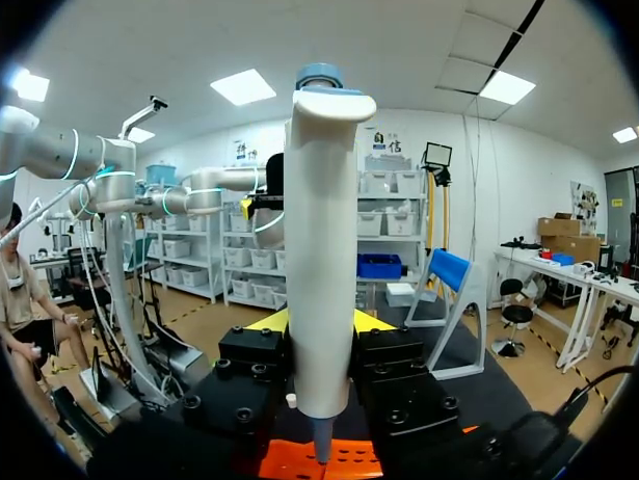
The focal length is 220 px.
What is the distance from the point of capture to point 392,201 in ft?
7.96

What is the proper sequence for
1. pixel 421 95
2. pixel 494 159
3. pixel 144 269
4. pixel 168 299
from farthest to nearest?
pixel 168 299, pixel 494 159, pixel 421 95, pixel 144 269

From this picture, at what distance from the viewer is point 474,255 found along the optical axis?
7.611 feet

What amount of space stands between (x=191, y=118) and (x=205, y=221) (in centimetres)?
163.5

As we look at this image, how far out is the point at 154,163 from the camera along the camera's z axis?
350.1 centimetres

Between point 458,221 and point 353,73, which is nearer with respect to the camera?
point 353,73

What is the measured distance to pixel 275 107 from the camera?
253.8 cm

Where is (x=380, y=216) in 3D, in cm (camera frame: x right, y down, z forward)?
(58.0, -21.9, 201.5)

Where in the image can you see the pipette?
[320, 258]

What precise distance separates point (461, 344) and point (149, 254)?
4.38m

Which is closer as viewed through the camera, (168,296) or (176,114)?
(176,114)

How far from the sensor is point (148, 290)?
8.514ft

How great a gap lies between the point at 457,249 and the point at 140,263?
3.39 metres

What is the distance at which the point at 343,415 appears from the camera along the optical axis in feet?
1.01

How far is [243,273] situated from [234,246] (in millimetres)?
425

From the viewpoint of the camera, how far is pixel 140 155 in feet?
11.60

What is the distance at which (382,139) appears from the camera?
252.2 centimetres

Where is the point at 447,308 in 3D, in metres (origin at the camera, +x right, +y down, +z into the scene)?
(0.424, 0.232, 0.618)
